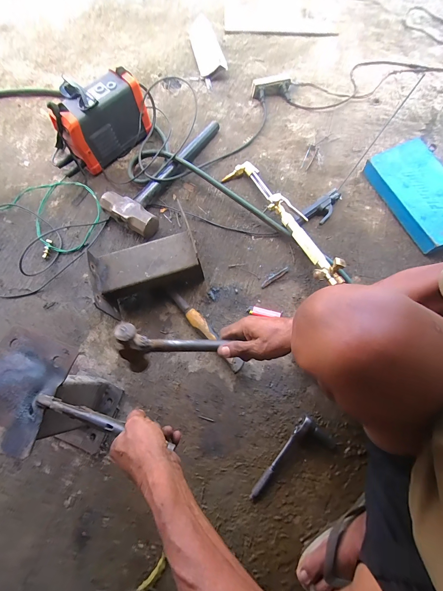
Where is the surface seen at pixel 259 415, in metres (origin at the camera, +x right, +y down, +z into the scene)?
(0.083, 0.260, 0.575)

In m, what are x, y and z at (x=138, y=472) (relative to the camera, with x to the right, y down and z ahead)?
(-0.096, 0.204, 0.306)

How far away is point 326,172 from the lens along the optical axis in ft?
2.444

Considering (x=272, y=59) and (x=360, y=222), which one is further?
(x=272, y=59)

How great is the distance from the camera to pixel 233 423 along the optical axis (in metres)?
0.574

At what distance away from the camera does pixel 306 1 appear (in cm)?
103.5

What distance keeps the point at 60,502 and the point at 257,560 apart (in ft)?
1.343

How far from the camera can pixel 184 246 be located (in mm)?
608

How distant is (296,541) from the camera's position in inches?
19.70

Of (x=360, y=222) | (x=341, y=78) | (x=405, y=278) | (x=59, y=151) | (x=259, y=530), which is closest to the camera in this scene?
(x=405, y=278)

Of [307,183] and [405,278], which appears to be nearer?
[405,278]

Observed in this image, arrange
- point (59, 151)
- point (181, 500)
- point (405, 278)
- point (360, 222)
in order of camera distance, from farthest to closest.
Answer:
1. point (59, 151)
2. point (360, 222)
3. point (405, 278)
4. point (181, 500)

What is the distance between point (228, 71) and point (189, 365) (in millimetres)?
969

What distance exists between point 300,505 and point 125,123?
100.0 cm

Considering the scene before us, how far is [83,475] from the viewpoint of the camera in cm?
55.9

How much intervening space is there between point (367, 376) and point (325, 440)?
414 mm

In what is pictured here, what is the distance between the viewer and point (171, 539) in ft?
0.846

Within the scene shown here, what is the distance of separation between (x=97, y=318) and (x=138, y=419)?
38.7 cm

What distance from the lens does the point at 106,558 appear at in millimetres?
513

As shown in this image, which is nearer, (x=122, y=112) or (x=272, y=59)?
(x=122, y=112)

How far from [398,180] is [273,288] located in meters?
0.412

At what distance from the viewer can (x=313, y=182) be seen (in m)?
0.747

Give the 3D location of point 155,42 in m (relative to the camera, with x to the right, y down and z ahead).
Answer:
(-0.236, -0.903, 0.946)
